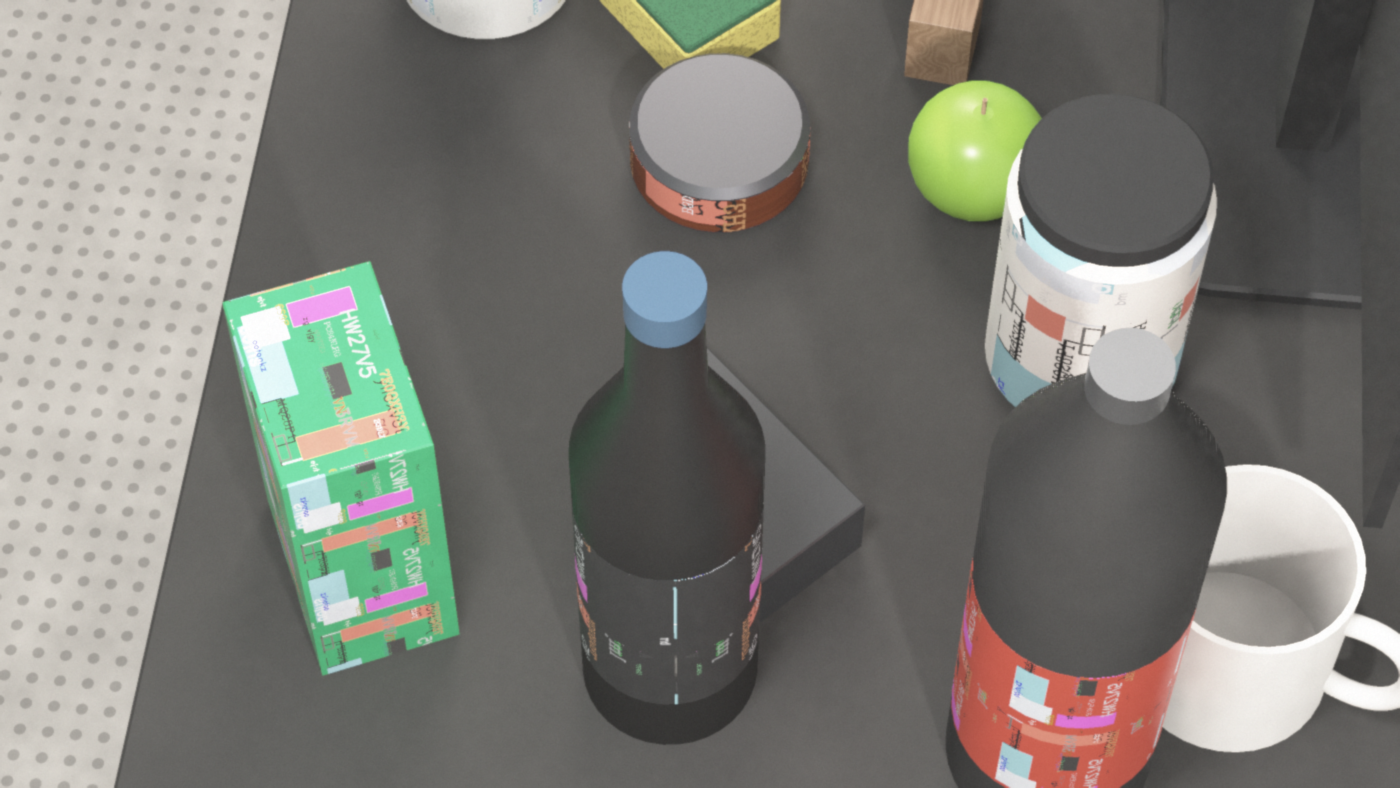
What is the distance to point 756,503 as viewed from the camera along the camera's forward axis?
124.7cm

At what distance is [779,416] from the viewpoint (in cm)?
146.8

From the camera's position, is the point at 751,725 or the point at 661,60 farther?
the point at 661,60

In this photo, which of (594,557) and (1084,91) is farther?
(1084,91)

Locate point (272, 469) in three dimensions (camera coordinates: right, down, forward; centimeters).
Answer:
(-17.0, 3.0, 128.8)

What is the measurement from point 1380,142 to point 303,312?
0.465 meters

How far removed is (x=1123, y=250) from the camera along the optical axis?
133.7 centimetres

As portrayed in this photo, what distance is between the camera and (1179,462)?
1.147 metres

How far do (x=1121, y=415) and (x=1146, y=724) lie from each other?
0.212 metres

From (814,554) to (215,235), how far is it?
122.5cm

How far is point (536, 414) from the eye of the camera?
1468mm

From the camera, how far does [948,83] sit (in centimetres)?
156.4

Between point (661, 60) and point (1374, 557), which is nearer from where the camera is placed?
point (1374, 557)

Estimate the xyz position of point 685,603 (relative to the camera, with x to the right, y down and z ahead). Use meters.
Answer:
(-0.006, 0.083, 1.272)

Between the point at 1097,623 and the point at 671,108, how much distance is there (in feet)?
1.387

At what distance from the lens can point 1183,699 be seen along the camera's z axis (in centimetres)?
135.7

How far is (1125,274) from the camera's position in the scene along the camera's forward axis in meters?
1.350
